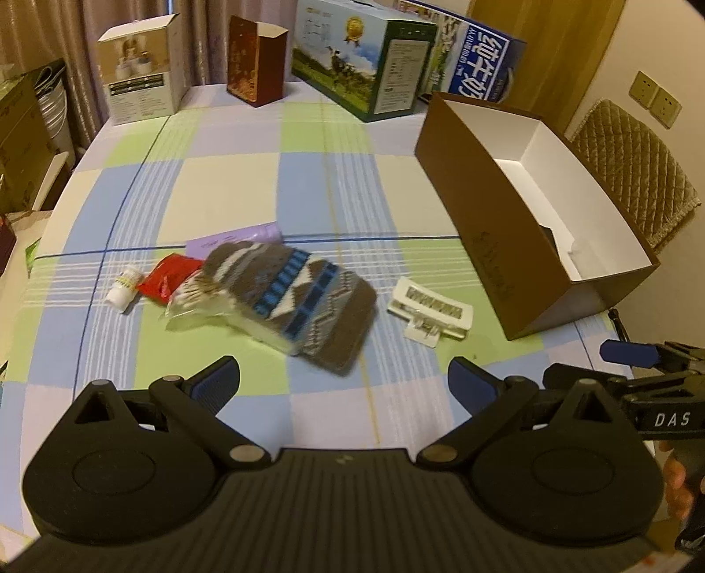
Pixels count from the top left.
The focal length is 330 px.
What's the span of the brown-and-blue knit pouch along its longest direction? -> About 14.4 centimetres, I think.
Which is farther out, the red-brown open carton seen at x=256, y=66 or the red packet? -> That would be the red-brown open carton.
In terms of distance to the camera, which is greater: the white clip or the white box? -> The white box is more distant.
